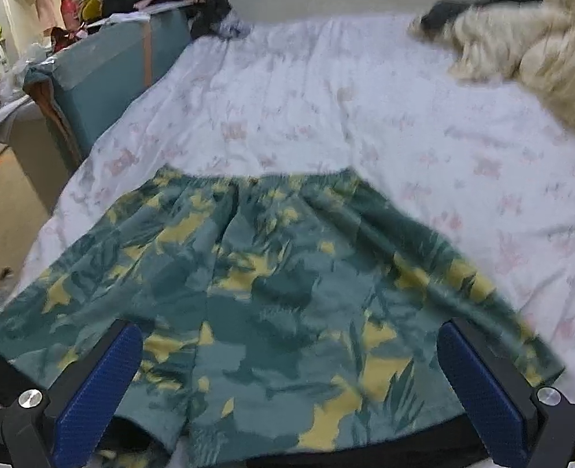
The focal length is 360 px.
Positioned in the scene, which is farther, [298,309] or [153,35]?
[153,35]

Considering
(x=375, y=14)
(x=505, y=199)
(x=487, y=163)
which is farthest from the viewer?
(x=375, y=14)

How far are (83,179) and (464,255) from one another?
583 mm

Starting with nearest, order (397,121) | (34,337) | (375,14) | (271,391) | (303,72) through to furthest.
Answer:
(271,391) → (34,337) → (397,121) → (303,72) → (375,14)

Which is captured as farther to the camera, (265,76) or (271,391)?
(265,76)

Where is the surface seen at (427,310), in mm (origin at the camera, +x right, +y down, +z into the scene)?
(132, 73, 314)

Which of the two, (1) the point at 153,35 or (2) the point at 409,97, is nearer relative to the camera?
(2) the point at 409,97

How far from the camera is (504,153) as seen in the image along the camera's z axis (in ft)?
1.557

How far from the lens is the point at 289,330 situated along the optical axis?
0.307 metres

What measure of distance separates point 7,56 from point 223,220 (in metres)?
3.042

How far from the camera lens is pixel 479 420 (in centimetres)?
7.4

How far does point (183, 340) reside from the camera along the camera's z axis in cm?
29.1

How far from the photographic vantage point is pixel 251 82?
0.796 m

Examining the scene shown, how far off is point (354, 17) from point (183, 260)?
1.425 meters

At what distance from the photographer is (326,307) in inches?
12.59

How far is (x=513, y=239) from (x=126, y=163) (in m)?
0.592

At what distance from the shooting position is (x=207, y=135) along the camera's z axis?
605mm

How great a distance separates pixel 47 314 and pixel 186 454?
0.746ft

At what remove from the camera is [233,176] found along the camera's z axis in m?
0.516

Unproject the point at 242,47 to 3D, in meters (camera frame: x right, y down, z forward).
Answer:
(-0.155, -0.639, 1.098)

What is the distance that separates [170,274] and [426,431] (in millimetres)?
279

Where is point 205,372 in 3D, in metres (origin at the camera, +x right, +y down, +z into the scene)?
(-0.066, 0.111, 0.266)

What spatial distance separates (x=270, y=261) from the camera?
0.371m
